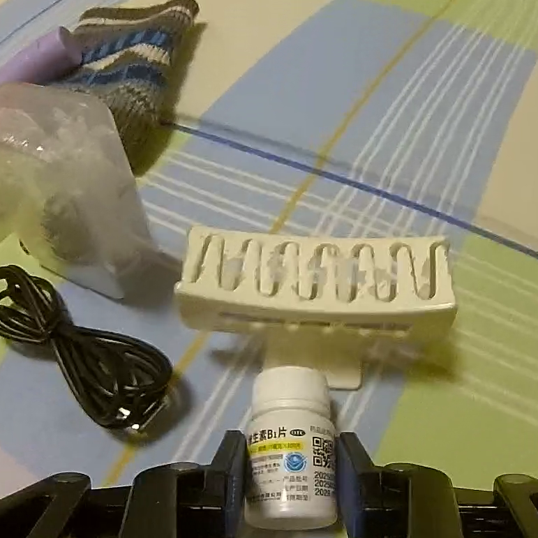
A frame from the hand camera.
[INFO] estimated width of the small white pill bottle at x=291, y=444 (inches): 0.9
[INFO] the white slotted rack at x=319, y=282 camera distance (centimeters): 15.5
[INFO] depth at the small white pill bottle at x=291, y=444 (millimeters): 128
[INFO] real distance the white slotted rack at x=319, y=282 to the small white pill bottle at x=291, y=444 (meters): 0.050
